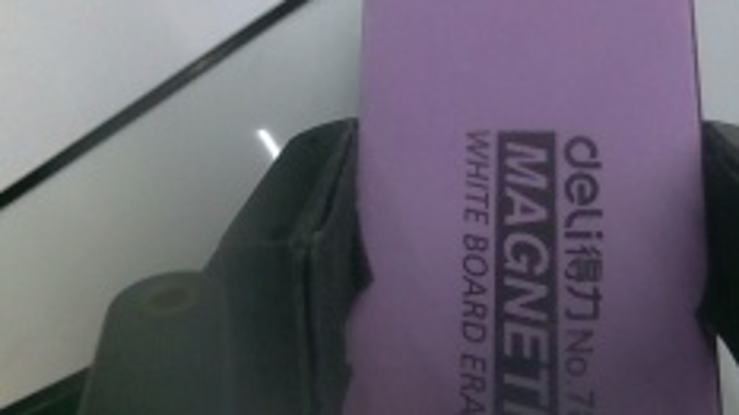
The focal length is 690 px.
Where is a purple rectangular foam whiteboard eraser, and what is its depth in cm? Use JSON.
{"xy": [534, 394], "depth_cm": 8.4}
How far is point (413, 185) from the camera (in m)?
0.089
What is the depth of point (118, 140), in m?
0.132
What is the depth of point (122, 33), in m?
0.267
